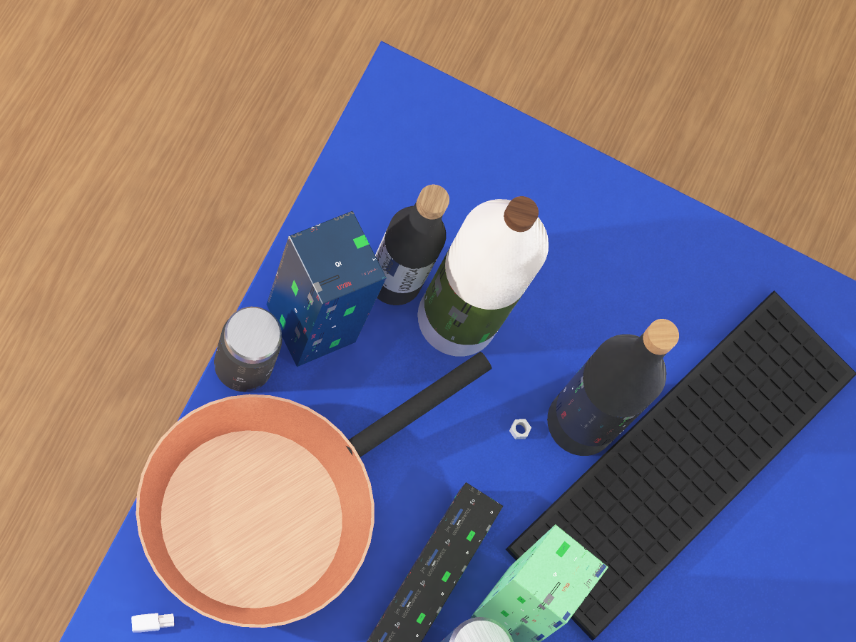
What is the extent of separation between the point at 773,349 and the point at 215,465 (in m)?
0.629

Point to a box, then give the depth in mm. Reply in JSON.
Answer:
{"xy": [543, 587], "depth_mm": 1862}

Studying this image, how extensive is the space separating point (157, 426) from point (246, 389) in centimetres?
72.9

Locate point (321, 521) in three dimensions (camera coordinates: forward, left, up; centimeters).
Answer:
(204.2, 11.0, -20.7)

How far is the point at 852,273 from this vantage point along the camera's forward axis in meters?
3.041

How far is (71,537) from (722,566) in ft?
3.237

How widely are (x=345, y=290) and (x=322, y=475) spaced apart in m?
0.239

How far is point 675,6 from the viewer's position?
3.136 meters

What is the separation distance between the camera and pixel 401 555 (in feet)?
6.725

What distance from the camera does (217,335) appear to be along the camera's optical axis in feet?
9.257

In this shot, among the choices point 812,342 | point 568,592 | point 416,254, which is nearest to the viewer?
point 568,592

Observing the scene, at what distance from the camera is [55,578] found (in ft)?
8.758

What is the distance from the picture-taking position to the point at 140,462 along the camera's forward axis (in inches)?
107.96

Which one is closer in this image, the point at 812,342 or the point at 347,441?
the point at 347,441

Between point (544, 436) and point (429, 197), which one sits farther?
point (544, 436)

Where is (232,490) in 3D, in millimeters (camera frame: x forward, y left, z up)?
(2035, 201, -174)

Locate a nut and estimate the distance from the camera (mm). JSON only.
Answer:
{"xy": [523, 424], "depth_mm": 2114}

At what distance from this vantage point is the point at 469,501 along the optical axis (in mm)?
2044

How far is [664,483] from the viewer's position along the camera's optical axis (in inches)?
83.08
